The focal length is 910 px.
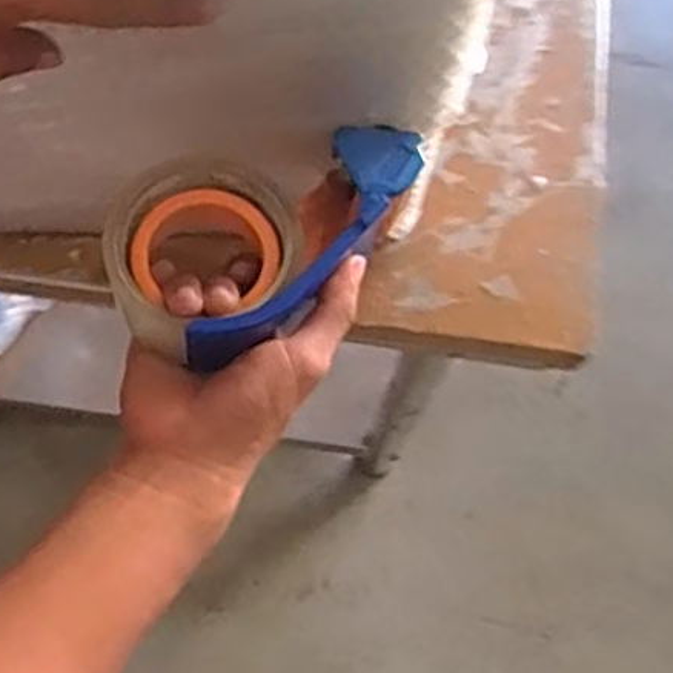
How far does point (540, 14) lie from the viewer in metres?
0.680

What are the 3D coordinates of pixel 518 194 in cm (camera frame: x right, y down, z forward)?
(12.3, -9.7, 62.5)

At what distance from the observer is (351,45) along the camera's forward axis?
397 mm

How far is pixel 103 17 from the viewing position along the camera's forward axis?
1.097 feet

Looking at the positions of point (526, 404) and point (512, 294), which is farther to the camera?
point (526, 404)

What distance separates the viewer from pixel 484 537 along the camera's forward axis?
135.2cm

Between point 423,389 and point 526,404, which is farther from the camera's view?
point 526,404

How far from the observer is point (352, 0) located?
0.376 meters

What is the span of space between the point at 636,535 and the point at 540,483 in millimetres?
151

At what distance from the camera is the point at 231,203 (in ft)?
1.460

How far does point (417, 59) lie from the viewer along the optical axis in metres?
0.410

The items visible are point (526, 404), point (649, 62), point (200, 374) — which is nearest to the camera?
point (200, 374)

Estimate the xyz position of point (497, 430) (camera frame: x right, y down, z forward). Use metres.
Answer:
(0.247, 0.146, 1.415)

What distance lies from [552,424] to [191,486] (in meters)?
1.072

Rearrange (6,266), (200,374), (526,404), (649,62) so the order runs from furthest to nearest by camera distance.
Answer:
(649,62)
(526,404)
(6,266)
(200,374)

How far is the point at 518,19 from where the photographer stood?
67.9cm

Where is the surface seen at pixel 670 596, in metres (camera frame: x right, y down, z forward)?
(0.459, 0.359, 1.277)

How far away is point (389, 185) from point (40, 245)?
27.0 centimetres

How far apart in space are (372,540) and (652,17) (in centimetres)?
111.6

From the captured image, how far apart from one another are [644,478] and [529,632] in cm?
29.0

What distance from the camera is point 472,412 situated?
1425 mm

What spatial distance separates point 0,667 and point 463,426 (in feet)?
3.675

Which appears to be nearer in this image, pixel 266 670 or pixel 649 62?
pixel 266 670
